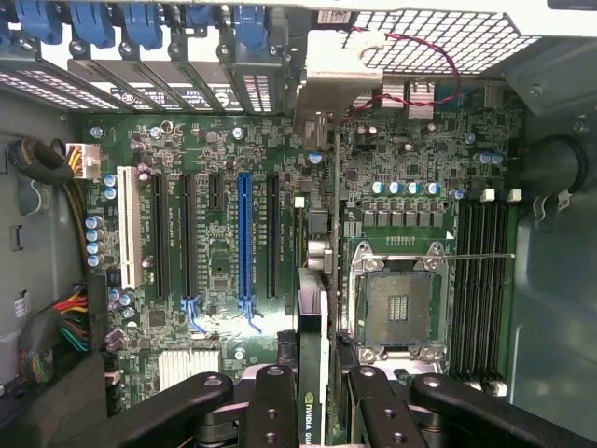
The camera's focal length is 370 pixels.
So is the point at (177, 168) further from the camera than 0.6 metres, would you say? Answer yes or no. no
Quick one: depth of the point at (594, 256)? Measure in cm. 20.9 centimetres
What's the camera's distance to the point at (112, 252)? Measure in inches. 10.5 inches
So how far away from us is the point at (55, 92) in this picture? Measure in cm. 20.4 centimetres
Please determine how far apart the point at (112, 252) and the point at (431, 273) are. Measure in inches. 9.3 inches
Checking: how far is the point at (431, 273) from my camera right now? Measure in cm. 27.6 centimetres
